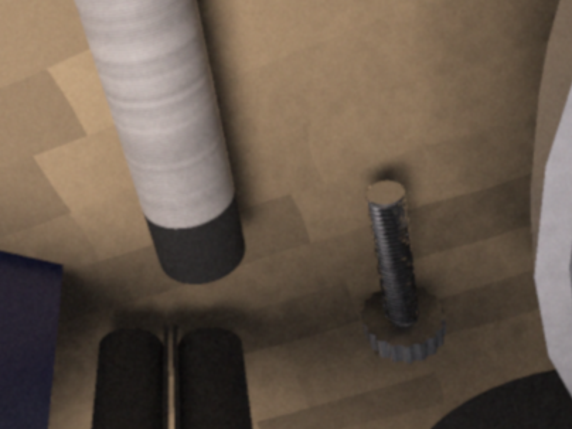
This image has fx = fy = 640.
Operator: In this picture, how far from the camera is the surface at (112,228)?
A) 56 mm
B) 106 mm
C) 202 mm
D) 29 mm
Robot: B) 106 mm
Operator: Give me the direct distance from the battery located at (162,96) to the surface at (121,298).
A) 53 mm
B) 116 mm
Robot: A) 53 mm
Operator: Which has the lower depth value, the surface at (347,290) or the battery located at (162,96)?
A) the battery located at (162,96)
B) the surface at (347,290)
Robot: A) the battery located at (162,96)
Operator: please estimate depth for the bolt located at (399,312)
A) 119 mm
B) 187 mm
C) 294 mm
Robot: A) 119 mm
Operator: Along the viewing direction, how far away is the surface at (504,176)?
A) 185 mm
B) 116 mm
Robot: B) 116 mm
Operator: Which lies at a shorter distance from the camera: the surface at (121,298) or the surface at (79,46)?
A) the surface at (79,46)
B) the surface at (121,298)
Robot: A) the surface at (79,46)
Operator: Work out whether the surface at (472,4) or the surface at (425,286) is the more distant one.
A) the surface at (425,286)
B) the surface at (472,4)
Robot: A) the surface at (425,286)
